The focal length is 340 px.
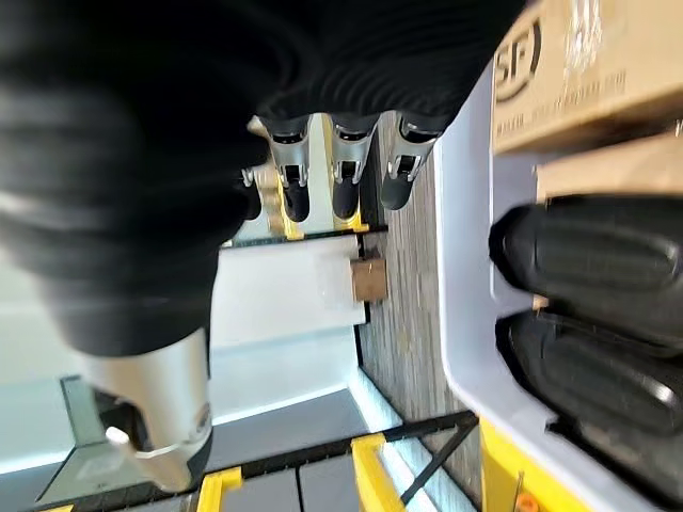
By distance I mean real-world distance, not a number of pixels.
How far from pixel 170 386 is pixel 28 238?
1.41 inches

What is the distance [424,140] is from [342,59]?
0.225ft

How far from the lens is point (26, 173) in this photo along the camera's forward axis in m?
0.046

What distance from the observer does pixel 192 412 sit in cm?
7.5

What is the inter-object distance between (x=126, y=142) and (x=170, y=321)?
32 millimetres

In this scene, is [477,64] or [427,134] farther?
[427,134]

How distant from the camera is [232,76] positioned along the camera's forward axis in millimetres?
51

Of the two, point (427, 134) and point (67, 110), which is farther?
point (427, 134)

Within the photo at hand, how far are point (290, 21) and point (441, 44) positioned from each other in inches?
1.24

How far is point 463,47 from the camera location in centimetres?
6.7

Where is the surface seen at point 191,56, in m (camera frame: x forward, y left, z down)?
(0.046, 0.018, -0.030)

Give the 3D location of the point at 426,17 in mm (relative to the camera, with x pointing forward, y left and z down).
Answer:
(59, -18, -44)

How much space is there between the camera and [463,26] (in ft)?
0.203

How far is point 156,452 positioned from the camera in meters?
0.073

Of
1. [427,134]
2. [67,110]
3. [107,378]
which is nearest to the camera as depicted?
[67,110]

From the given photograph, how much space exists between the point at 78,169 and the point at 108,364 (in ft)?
0.116

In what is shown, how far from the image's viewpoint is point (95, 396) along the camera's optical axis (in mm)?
67

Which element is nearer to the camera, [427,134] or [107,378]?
[107,378]

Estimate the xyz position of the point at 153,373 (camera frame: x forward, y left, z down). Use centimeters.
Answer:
(6.5, 3.3, 2.0)

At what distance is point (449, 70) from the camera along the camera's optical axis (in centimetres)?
7.4

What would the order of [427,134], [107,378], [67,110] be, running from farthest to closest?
1. [427,134]
2. [107,378]
3. [67,110]

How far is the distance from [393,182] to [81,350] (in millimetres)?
141

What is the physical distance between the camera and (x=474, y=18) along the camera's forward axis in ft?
0.199
